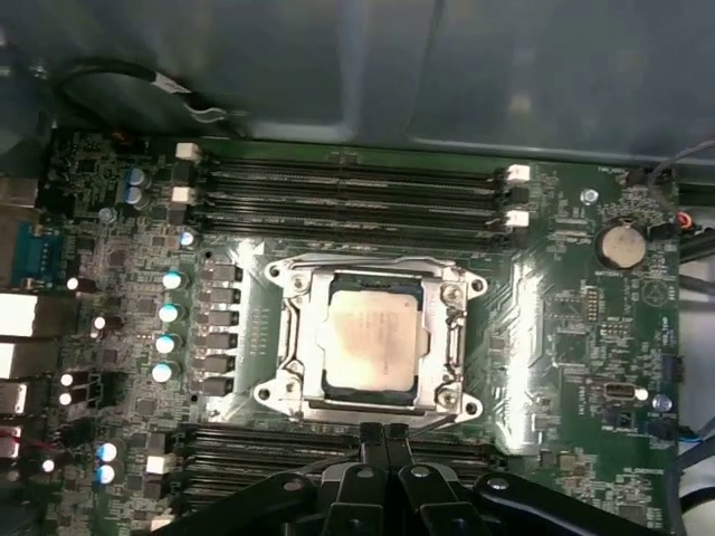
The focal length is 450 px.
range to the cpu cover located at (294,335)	198 mm
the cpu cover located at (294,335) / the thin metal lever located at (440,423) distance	76 mm
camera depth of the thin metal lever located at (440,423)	198 mm
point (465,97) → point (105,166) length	168 mm
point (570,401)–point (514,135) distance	123 mm
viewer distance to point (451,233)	206 mm
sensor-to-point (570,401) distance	201 mm
